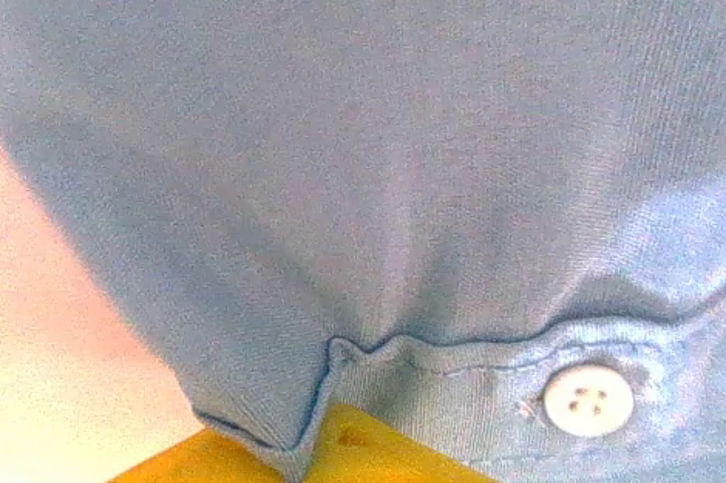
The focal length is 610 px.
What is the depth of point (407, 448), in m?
0.08
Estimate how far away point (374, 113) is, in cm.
9.0
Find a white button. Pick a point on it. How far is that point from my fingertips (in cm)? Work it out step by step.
Where the fingertips would meet: at (296, 444), depth ~ 9.4 cm
White button: at (589, 397), depth ~ 10.3 cm
Ahead = object depth - fingertip depth = 10.3 - 9.4 = 0.9 cm
Right of the fingertips ~ 5.0 cm
Down from the fingertips ~ -0.4 cm
Distance = sqrt(ahead**2 + right**2 + down**2) = sqrt(0.9**2 + 5.0**2 + (-0.4)**2) = 5.1 cm
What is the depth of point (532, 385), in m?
0.10
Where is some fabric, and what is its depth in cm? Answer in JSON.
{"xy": [400, 133], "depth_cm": 9.1}
